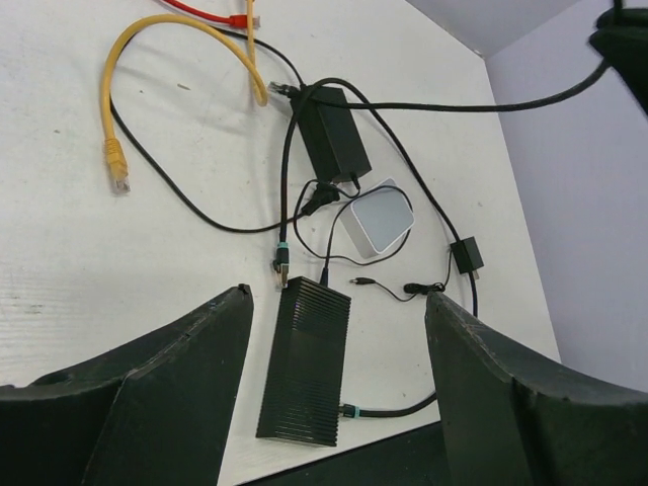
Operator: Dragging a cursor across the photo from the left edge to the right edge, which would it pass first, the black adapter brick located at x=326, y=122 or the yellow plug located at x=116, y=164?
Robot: the yellow plug
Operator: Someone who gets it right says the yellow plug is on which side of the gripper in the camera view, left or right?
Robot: left
